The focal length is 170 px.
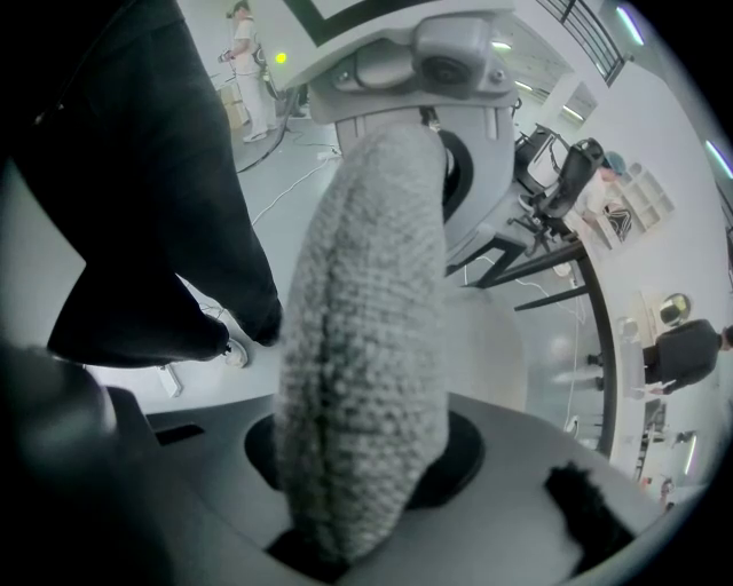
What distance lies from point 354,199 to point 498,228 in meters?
1.883

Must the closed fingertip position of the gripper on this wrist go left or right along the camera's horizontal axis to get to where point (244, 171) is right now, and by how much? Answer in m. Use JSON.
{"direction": "left", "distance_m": 1.136}

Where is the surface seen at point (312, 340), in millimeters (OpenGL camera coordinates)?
(-20, -16, -55)

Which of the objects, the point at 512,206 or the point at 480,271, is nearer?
the point at 480,271

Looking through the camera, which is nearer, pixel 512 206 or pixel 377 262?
pixel 377 262

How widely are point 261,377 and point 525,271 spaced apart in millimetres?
1102

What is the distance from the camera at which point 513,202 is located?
1.678m

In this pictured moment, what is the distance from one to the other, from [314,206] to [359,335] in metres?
1.244

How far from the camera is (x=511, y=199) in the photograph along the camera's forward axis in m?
1.688

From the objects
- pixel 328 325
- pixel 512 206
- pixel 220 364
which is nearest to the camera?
pixel 328 325

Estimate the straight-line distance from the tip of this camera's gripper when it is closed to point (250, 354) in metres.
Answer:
0.833

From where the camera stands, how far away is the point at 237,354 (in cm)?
64.7

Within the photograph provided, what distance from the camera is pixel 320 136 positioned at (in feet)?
4.927

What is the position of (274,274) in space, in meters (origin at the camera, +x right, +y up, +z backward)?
(-0.517, 0.103, -0.855)

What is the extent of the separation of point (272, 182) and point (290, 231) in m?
0.601

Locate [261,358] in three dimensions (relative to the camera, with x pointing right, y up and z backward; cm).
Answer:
(-49.8, -30.2, -68.5)

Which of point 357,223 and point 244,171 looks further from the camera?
point 244,171

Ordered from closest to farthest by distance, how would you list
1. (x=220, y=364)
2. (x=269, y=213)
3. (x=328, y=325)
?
(x=328, y=325) → (x=220, y=364) → (x=269, y=213)

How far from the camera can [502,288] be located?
108.2 cm

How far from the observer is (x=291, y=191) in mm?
1097

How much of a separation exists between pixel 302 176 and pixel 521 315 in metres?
1.995

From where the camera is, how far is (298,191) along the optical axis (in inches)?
43.55

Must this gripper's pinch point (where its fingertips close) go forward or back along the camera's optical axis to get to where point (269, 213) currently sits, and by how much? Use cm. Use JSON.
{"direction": "forward", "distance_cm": 89.3}

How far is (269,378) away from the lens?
0.659m

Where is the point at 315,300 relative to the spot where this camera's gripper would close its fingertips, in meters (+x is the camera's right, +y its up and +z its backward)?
(-0.012, 0.050, 0.049)

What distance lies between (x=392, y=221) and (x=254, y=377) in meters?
0.891

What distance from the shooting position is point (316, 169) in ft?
4.036
